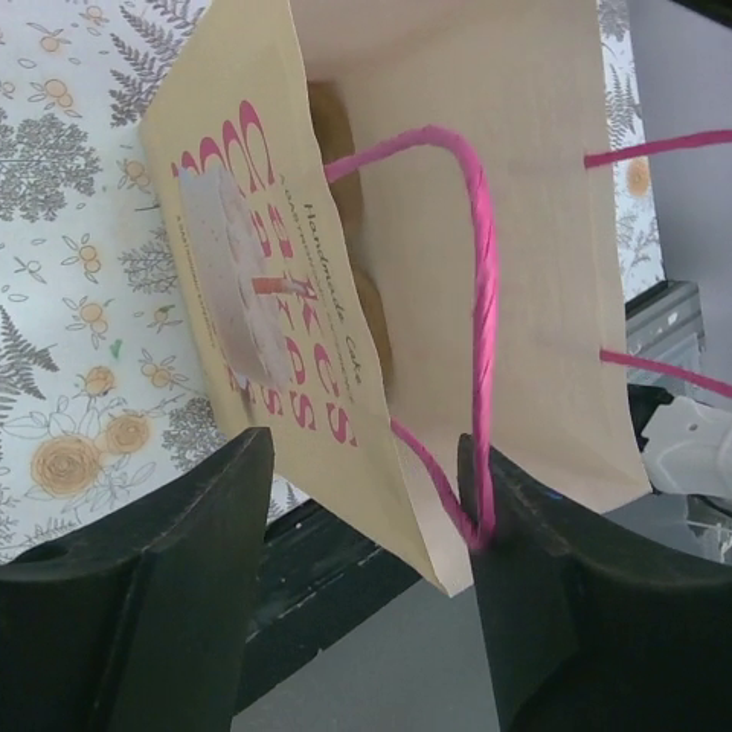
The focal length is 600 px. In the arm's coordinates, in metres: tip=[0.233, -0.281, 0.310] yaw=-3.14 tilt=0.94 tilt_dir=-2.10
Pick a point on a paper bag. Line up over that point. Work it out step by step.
Paper bag: pixel (507, 72)
Going straight down, the gripper lands at: (113, 357)
Gap right in the picture ≈ 0.111 m
Gap up in the picture ≈ 0.131 m
Picture right, in the arm's axes = (cos(yaw), sin(yaw)) = (cos(-3.14), sin(-3.14)) = (-1.000, -0.002)
Picture up, in the arm's axes = (-sin(yaw), cos(yaw)) = (0.002, -1.000)
Move = gap right × picture right + gap up × picture up = 0.111 × (-1.000, -0.002) + 0.131 × (0.002, -1.000) = (-0.111, -0.131) m
Goal = tip + move = (0.233, -0.281) + (-0.111, -0.131) = (0.122, -0.412) m
Length of the move = √((-0.111)² + (-0.131)²) = 0.172 m
Lined up before the move (within 0.02 m)? 0.172 ≥ 0.02, so no
